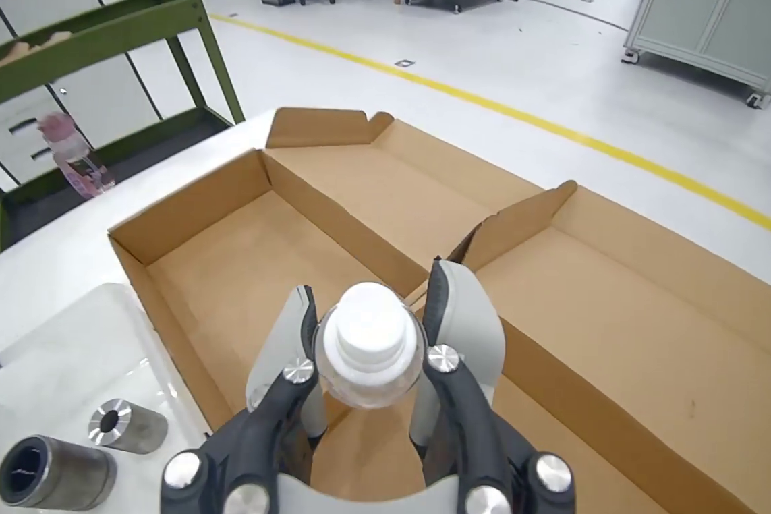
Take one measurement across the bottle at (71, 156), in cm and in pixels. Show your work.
Real span ≈ 9.0 cm
Endpoints: (58, 166), (88, 145)
Span in the image = sqrt((88 - 58)^2 + (166 - 145)^2) = 37 px
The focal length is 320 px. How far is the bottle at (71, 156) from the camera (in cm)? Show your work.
Distance from the camera = focal length * real span / span in the image = 320 * 9.0 / 37 = 77.8 cm
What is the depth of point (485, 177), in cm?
45.4
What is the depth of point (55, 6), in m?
1.128
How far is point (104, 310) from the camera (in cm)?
28.4
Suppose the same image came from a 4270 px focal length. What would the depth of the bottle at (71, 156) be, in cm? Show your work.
Distance from the camera = focal length * real span / span in the image = 4270 * 9.0 / 37 = 1038.6 cm
